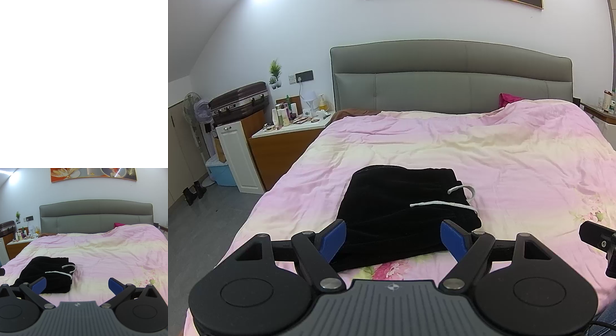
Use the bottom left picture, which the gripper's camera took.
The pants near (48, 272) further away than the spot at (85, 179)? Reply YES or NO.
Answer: NO.
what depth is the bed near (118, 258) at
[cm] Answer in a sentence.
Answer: The distance from the camera to the bed near (118, 258) is 61.5 cm.
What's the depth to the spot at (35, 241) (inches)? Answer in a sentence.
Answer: The distance between the lens and the spot at (35, 241) is 41.5 in.
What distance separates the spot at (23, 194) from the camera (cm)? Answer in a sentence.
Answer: The camera is separated from the spot at (23, 194) by 141.2 cm.
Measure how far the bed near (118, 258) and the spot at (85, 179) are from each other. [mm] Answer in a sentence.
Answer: A string stretched from the bed near (118, 258) to the spot at (85, 179) would measure 1451 mm.
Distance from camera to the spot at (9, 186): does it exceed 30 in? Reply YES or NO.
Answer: YES.
